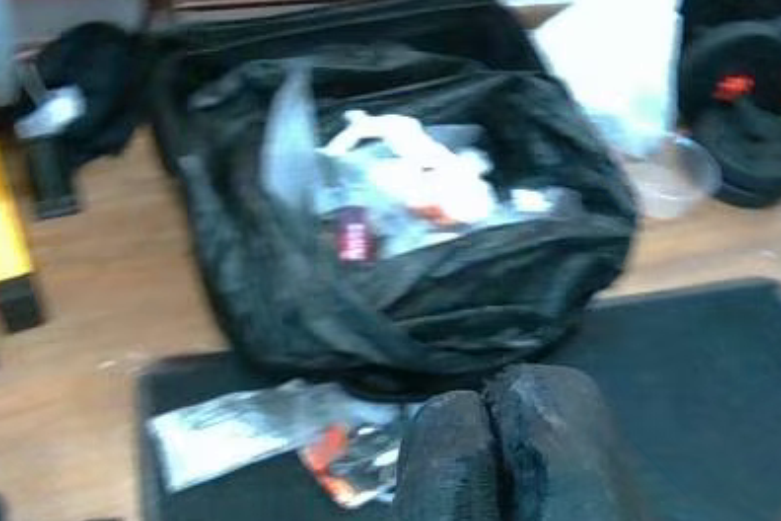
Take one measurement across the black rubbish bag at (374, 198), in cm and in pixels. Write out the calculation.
Actual size ≈ 48.0 cm
Edges: (192, 230), (610, 157)
Apparent size = √((610 − 192)² + (230 − 157)²) = 424 px
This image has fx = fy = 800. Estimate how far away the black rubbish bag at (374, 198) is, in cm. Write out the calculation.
Distance from the camera = focal length × actual size / apparent size = 800 × 48.0 / 424 = 90.6 cm
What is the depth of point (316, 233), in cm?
78.6
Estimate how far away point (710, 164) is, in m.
1.28
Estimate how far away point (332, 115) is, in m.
0.94
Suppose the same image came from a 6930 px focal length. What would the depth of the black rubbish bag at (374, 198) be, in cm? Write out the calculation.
Distance from the camera = focal length × actual size / apparent size = 6930 × 48.0 / 424 = 784.5 cm
